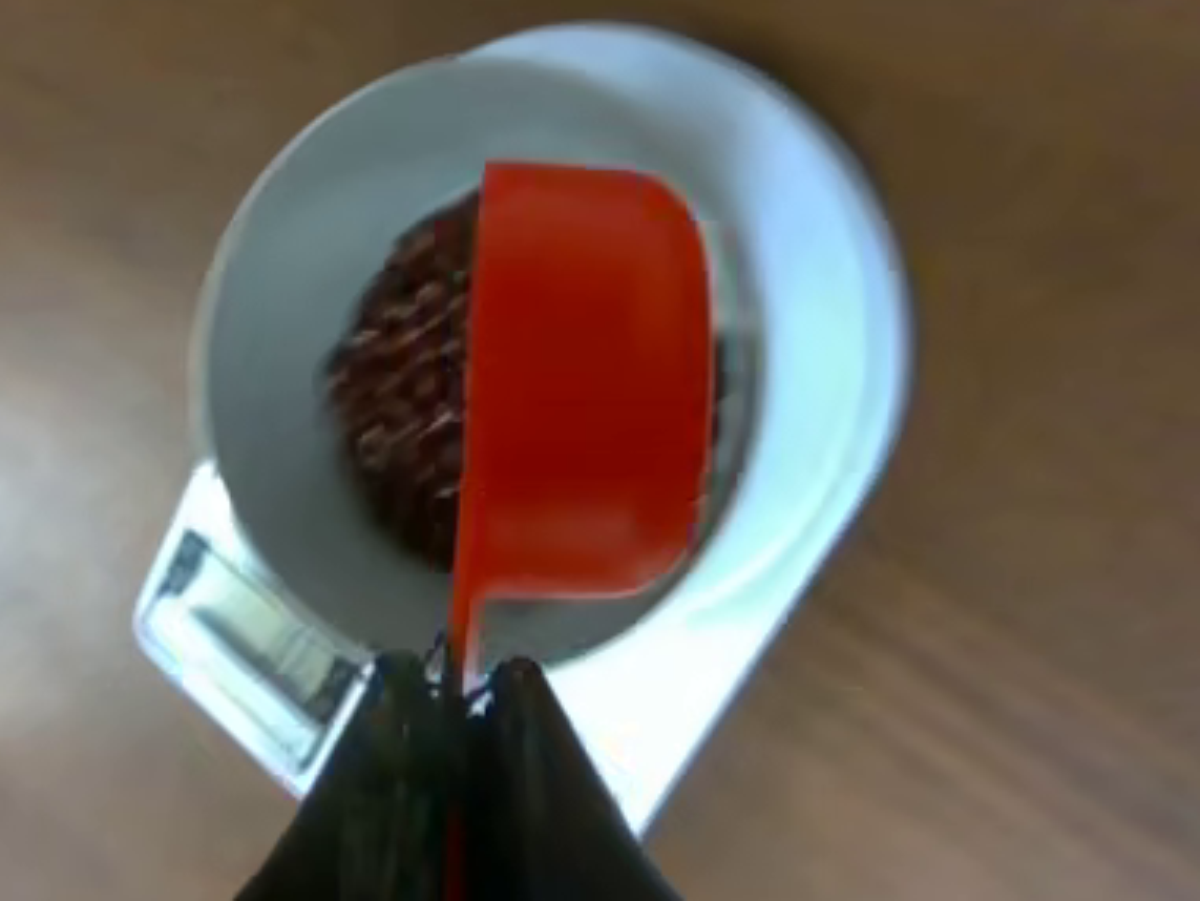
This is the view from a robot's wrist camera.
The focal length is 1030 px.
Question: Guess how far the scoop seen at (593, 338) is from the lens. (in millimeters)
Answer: about 98 millimeters

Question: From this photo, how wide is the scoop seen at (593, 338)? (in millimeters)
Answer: about 24 millimeters

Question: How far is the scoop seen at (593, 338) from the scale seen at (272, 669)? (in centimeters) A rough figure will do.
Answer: about 22 centimeters

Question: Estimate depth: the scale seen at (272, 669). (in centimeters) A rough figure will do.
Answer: about 29 centimeters

